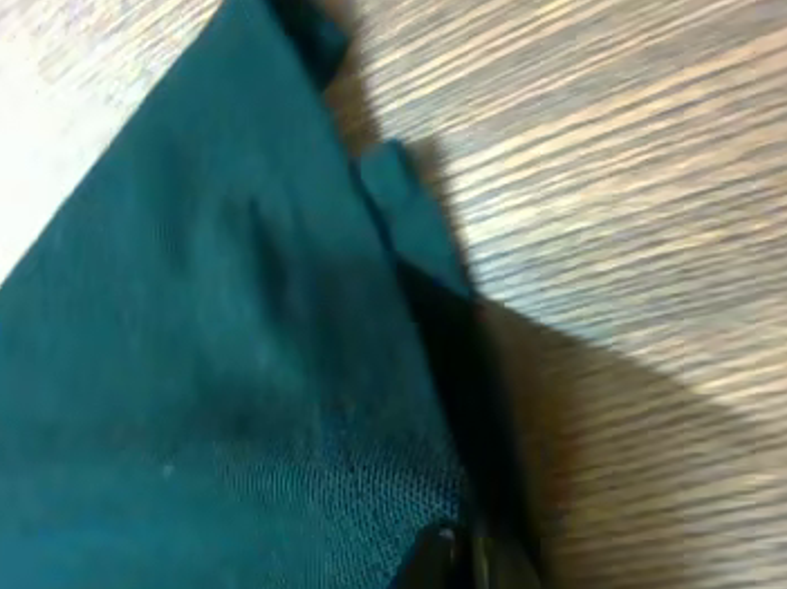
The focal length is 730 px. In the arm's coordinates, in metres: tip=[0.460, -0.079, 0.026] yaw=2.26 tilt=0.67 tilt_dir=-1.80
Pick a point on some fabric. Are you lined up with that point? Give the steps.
Fabric: at (97, 505)
Spot straight below the gripper: (549, 509)
Offset right in the picture ≈ -0.118 m
Offset up in the picture ≈ -0.011 m
Picture right, in the arm's axes = (cos(yaw), sin(yaw)) = (cos(2.26), sin(2.26)) = (-0.636, 0.772)
Picture up, in the arm's axes = (-sin(yaw), cos(yaw)) = (-0.772, -0.636)
Move = offset right × picture right + offset up × picture up = -0.118 × (-0.636, 0.772) + (-0.011) × (-0.772, -0.636) = (0.084, -0.084) m
New position = tip + move = (0.460, -0.079) + (0.084, -0.084) = (0.544, -0.163) m
Distance to move = √(0.084² + (-0.084)²) = 0.119 m
Lined up (within 0.02 m)? 0.119 ≥ 0.02, so no
